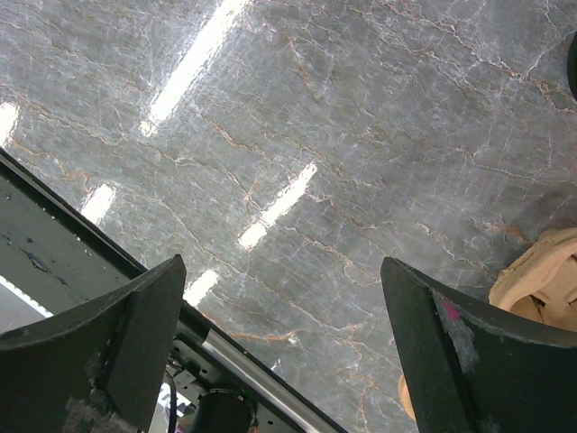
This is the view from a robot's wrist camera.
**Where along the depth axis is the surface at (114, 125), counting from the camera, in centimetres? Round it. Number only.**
31

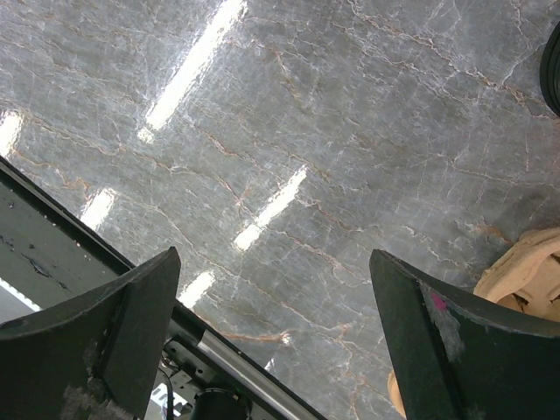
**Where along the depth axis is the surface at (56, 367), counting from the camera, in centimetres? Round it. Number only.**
7

